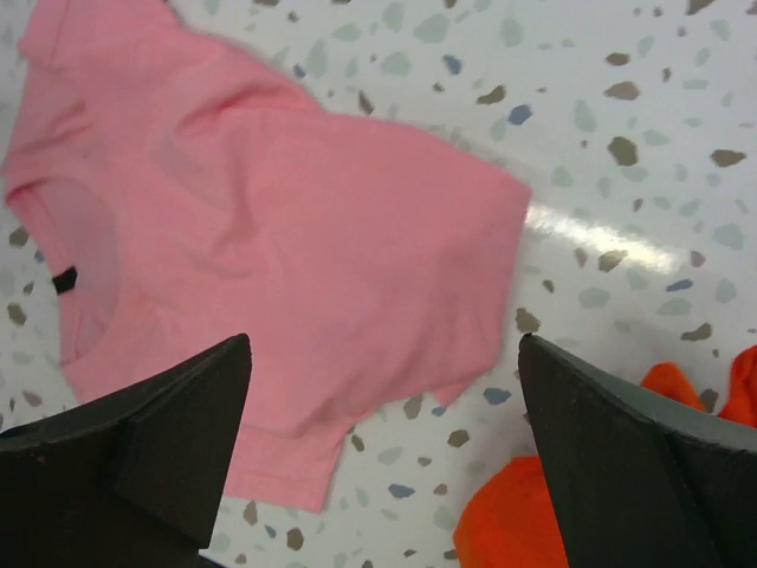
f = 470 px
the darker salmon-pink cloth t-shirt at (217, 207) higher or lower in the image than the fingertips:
Higher.
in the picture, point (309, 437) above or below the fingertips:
Below.
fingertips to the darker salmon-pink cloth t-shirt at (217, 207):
0.245 metres.
